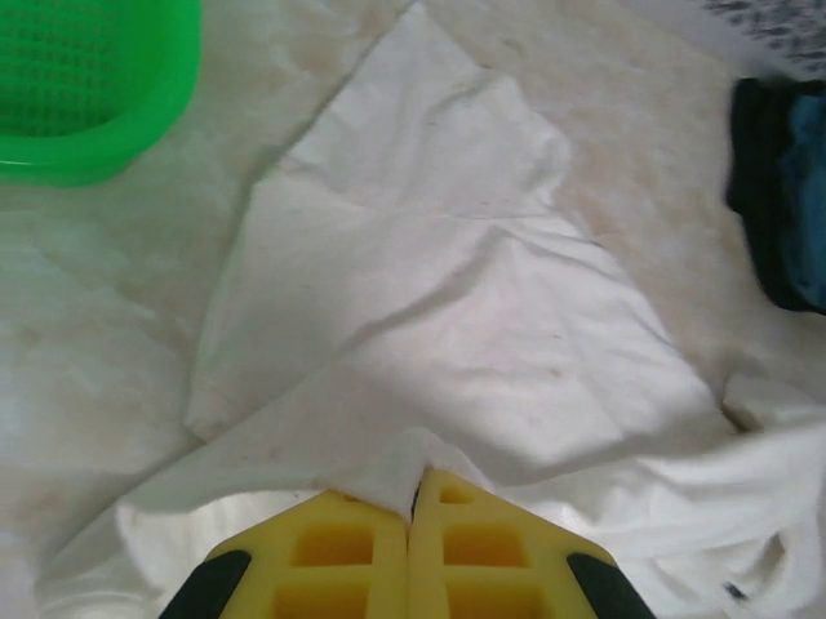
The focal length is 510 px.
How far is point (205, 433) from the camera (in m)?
0.277
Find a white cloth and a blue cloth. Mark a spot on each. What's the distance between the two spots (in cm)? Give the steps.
White cloth: pixel (414, 316), depth ≈ 34.0 cm
Blue cloth: pixel (804, 160), depth ≈ 47.8 cm
Offset across the image ≈ 40.2 cm
Depth offset = 47.8 - 34.0 = 13.8 cm
Total distance = sqrt(offset across the image^2 + depth offset^2) = sqrt(40.2^2 + 13.8^2) = 42.5 cm
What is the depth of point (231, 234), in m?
0.306
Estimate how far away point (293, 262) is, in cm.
31.7
